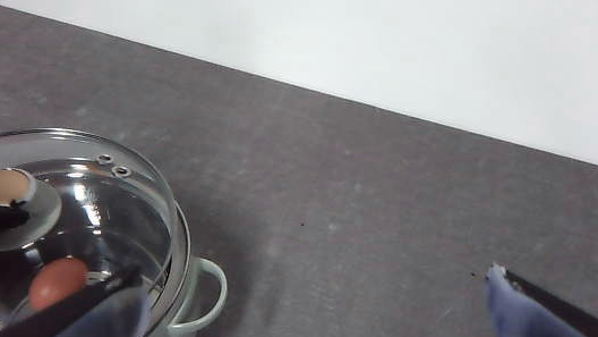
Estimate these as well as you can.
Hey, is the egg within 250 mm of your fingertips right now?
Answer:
no
